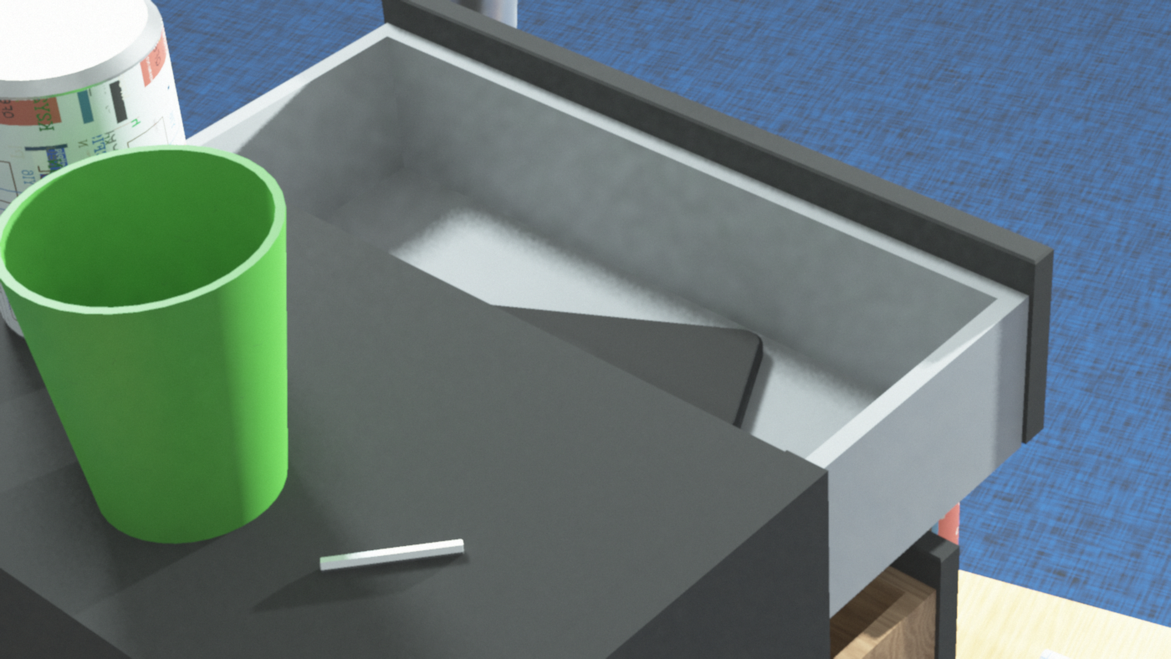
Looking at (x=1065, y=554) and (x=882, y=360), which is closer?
(x=882, y=360)

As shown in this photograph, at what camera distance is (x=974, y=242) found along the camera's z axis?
2.993ft

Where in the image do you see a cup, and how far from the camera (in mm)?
[171, 367], 725 mm

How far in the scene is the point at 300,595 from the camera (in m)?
0.76

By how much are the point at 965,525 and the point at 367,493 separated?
183.9cm

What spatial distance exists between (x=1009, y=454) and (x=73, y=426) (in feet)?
1.21

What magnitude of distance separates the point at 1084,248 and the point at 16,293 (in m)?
2.34

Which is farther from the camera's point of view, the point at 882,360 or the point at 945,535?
the point at 945,535

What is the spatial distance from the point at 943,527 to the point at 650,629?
0.55 meters

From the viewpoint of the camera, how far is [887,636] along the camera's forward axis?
924 mm

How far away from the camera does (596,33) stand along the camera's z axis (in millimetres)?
3402

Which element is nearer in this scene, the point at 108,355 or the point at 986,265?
the point at 108,355

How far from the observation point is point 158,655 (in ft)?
2.42

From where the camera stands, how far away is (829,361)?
99.0cm

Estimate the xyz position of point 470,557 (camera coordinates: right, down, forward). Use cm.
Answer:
(-3.5, 7.0, 76.3)

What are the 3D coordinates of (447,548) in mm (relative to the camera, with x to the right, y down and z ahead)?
(-42, 67, 762)

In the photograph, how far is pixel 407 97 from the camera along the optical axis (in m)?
1.10

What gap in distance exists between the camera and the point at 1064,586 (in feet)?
8.15
